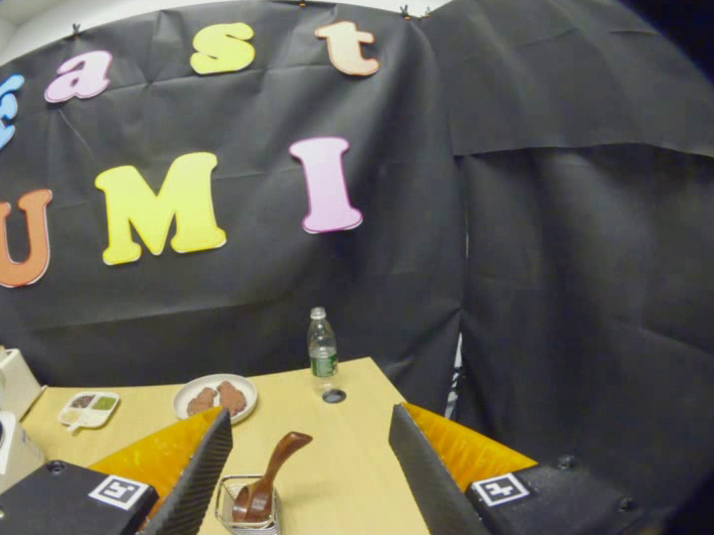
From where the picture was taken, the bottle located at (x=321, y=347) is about 25 in away.
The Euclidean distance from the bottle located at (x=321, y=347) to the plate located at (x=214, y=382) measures 12 in.
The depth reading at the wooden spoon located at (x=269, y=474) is 12 in.
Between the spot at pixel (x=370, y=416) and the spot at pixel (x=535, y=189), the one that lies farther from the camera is the spot at pixel (x=535, y=189).
